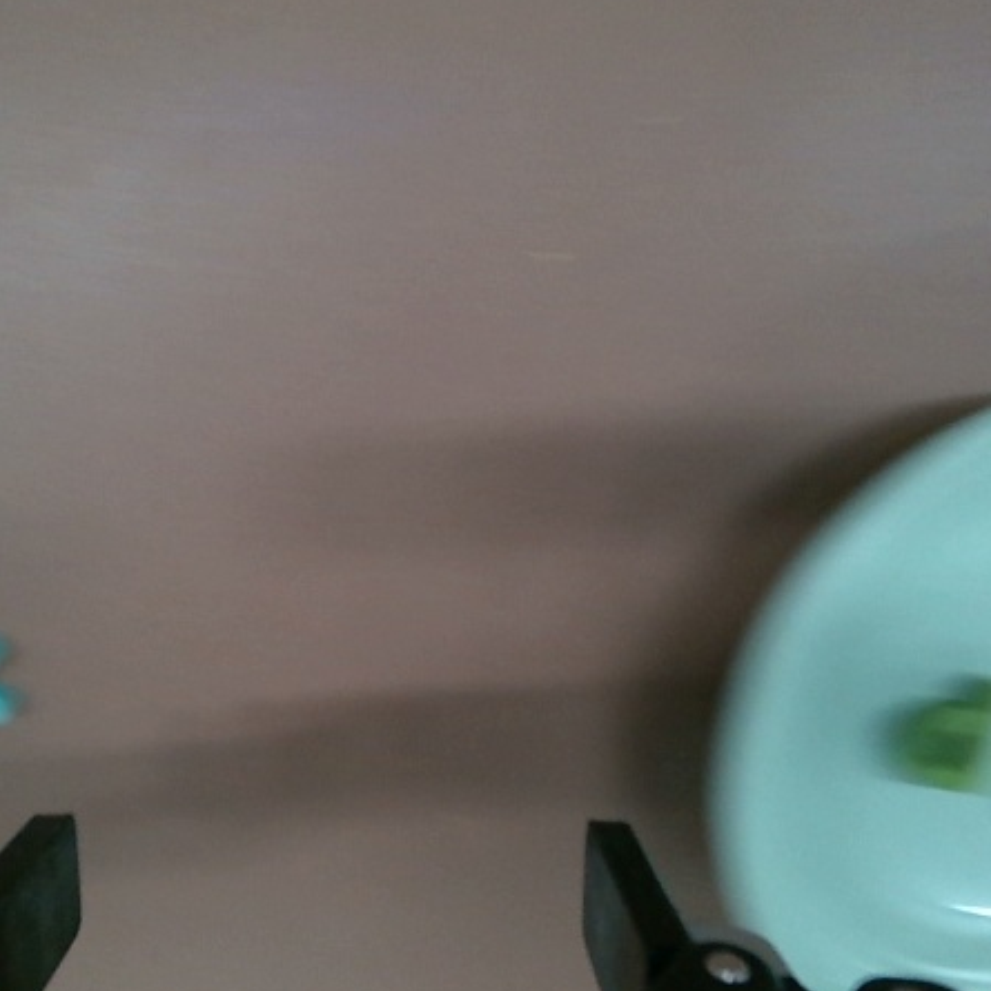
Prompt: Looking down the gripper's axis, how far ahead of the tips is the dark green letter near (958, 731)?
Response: ~6.4 centimeters

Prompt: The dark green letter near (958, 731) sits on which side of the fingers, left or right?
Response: right

